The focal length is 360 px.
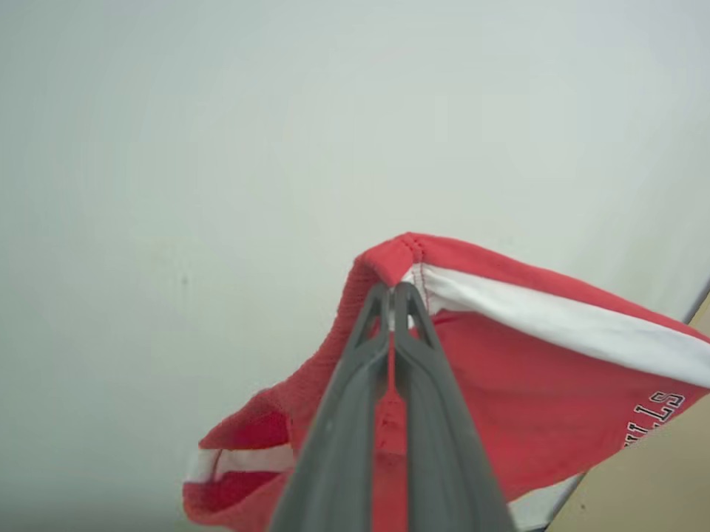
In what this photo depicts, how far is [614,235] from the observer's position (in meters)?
0.643

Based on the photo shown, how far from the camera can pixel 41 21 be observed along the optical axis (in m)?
0.298

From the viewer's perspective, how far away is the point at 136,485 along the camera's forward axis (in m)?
0.471

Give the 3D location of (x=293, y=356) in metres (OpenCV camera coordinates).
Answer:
(-0.080, 0.120, 0.495)

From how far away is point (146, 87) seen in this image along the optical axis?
340mm

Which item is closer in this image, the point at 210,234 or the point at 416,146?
the point at 210,234

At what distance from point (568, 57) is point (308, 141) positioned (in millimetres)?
412

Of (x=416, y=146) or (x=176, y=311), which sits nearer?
(x=176, y=311)

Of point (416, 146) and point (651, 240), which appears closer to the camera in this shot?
point (416, 146)

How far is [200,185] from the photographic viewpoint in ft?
1.261

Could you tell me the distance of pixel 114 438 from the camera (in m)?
0.440

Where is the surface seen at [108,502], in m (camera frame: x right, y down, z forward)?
(-0.301, 0.289, 0.463)

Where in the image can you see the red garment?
(543, 391)

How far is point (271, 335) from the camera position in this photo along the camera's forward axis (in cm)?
47.2

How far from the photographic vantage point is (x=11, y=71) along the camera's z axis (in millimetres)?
302

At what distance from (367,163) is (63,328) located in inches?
14.38

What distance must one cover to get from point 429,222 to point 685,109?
54.2cm

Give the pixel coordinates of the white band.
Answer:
[579,332]

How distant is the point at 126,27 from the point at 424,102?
0.314 meters
